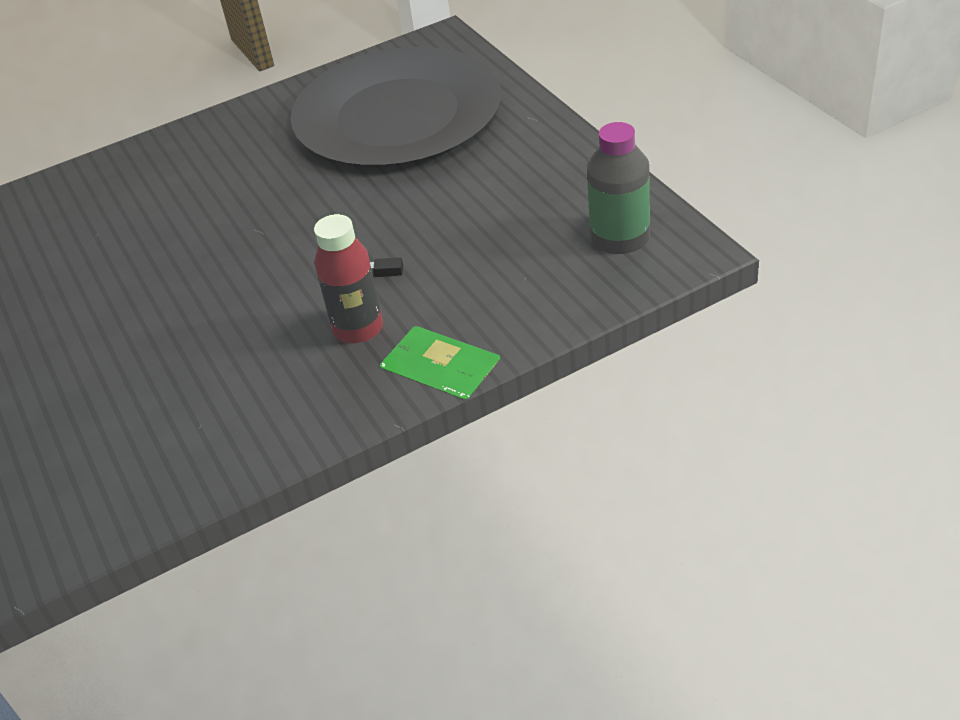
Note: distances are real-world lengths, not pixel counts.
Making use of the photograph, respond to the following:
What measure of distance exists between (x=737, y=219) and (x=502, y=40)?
96.9cm

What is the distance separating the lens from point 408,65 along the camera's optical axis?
1.282 metres

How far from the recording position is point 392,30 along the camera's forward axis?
3.227 m

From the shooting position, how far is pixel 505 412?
2.170 meters

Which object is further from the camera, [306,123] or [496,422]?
[496,422]

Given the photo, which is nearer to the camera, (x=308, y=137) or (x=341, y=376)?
(x=341, y=376)

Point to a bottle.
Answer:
(346, 281)

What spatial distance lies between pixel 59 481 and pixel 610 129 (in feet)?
1.721

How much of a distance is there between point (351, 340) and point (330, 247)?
9.5 cm

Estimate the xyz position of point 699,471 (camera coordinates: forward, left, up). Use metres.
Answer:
(2.023, -0.377, -0.191)

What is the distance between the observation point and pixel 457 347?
0.971 metres

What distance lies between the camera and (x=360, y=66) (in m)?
1.286

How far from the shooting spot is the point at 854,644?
5.770 ft

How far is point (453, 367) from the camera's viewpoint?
955mm

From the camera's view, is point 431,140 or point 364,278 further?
point 431,140

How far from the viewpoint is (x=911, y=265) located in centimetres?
233.5

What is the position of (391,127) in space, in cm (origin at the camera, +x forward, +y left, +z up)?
(120.9, 9.1, 23.9)

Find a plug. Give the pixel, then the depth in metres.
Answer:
(387, 267), 1.040 metres

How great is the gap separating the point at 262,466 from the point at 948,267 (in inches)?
71.13
